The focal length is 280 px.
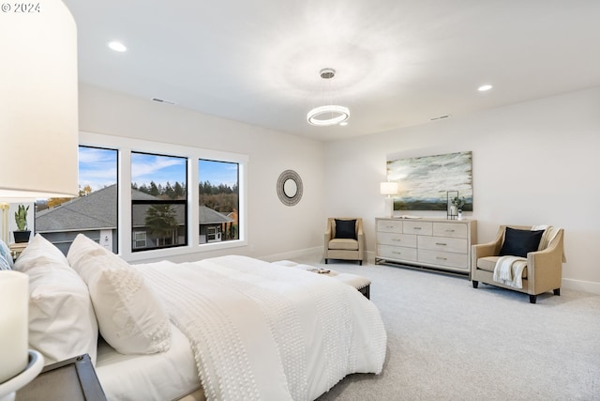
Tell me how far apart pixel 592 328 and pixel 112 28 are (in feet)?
16.5

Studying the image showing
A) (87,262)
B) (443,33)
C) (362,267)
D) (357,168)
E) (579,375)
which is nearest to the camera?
(87,262)

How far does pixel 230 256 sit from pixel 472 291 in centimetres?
318

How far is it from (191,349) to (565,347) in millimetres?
2909

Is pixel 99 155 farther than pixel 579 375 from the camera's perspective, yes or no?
Yes

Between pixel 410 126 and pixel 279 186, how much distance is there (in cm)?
277

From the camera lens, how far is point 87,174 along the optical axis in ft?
12.1

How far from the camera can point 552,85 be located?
359cm

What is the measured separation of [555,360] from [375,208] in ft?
12.9

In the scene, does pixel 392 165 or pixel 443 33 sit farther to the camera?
pixel 392 165

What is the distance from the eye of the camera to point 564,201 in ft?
12.8

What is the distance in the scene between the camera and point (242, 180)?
5.21m

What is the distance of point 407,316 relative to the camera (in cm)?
293

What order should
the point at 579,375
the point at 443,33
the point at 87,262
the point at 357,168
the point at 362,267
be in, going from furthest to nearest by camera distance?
the point at 357,168
the point at 362,267
the point at 443,33
the point at 579,375
the point at 87,262

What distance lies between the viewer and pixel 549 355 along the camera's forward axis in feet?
7.22

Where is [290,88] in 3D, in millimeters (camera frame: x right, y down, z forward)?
(-124, -1409, 3590)

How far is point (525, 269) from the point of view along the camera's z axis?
3.33 metres

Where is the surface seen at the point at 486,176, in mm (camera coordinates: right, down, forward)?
(2989, -392, 4566)

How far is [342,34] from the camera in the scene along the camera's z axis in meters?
2.43

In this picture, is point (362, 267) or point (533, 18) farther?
point (362, 267)

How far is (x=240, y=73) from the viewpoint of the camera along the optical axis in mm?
3182

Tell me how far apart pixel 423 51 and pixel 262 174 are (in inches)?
138

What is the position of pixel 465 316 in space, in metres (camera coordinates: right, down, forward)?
(1.73, 1.20, 2.96)
